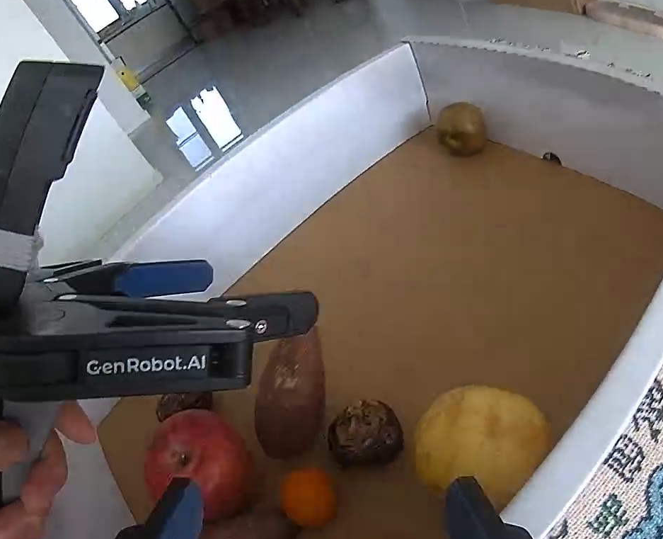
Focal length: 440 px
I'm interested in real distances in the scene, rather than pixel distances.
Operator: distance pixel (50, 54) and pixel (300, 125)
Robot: 65.1 inches.
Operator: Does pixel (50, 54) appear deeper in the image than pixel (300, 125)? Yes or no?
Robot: Yes.
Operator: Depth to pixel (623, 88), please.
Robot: 9.5 inches.
